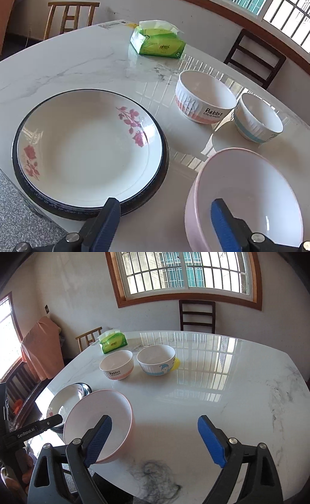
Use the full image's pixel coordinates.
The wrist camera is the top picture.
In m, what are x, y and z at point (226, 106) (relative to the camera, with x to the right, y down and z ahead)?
(0.134, -0.040, 0.331)

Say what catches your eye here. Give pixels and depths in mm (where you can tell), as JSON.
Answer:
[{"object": "blue band", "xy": [247, 133]}, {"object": "dark-rimmed plate", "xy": [53, 202], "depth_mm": 136}, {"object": "white marble-pattern table", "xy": [71, 69], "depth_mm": 353}, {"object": "large pale pink glossy bowl", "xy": [244, 210], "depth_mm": 186}]

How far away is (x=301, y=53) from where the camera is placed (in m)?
0.90

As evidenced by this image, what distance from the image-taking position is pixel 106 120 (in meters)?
0.25

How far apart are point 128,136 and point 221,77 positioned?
1.360 feet

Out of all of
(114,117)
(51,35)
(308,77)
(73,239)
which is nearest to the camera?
(73,239)

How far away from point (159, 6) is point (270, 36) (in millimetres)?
744

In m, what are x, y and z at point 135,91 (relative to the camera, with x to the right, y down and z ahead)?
(-0.038, -0.066, 0.349)

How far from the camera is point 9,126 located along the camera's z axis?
219 millimetres

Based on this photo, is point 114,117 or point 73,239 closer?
point 73,239

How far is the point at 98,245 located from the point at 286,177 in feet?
1.28

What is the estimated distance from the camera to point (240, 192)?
193mm

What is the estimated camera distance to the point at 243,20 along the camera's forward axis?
924 millimetres

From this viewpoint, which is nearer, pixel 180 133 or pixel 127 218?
pixel 127 218

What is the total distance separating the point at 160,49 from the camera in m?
0.48

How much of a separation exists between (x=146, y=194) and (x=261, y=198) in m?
0.14

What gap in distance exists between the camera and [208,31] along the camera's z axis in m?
1.06

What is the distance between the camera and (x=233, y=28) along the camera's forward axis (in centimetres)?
97.7
